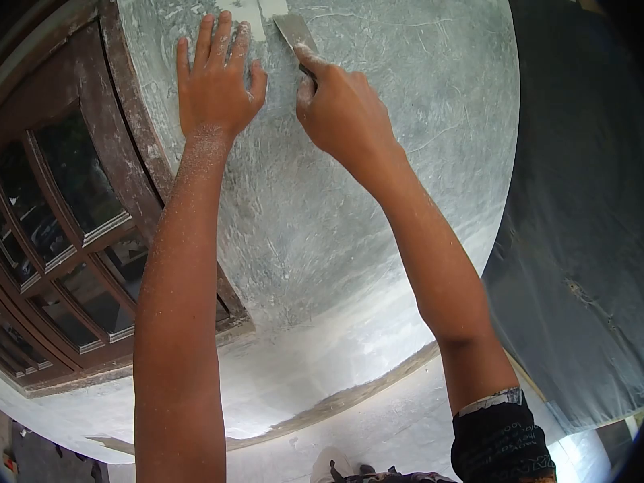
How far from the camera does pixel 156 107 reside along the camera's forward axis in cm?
21.4

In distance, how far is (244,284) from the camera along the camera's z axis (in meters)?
0.41

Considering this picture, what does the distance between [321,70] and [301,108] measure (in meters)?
0.04

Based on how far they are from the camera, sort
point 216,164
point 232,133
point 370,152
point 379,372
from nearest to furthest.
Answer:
1. point 370,152
2. point 216,164
3. point 232,133
4. point 379,372

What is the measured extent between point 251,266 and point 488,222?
770 mm

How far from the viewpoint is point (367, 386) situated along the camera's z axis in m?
1.11

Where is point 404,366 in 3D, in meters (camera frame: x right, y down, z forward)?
(0.476, 0.696, 1.203)

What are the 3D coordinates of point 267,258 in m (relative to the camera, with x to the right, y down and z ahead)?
(-0.091, 0.029, 0.407)

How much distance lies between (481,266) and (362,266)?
683 millimetres

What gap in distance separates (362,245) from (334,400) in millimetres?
953

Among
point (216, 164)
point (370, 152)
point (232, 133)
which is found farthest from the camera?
point (232, 133)

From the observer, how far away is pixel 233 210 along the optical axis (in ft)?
1.10

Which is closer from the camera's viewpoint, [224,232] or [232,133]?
[232,133]

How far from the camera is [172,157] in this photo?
0.841 feet

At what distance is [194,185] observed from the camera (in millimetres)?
198

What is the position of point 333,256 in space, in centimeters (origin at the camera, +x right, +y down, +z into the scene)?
(2.2, 2.8, 47.1)

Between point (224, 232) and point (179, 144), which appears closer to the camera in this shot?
point (179, 144)

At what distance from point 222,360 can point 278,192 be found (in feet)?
1.38

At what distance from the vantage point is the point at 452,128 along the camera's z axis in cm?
43.2

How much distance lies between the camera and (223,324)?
1.599 feet

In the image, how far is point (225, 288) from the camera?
1.432 ft

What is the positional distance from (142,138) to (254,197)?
18.8 cm

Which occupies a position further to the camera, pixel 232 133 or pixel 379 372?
pixel 379 372
